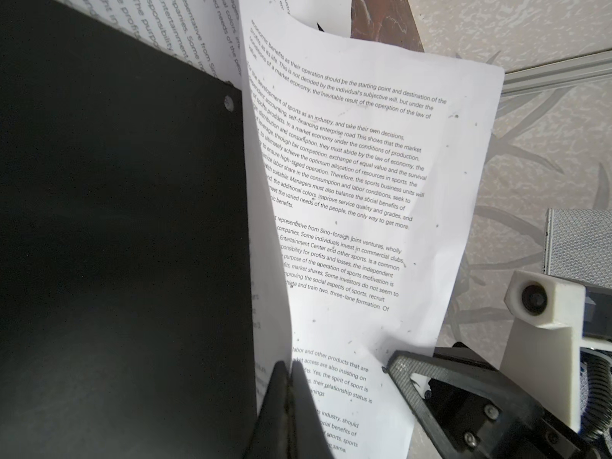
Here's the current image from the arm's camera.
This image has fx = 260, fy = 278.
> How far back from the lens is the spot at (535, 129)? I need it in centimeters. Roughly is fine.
56 cm
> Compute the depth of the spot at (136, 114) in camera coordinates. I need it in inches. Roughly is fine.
4 in
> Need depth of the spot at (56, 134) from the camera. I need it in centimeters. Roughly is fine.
8 cm
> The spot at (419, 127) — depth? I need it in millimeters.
180 mm
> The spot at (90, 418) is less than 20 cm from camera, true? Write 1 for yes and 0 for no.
1
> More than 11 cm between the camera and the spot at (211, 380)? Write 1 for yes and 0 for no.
1
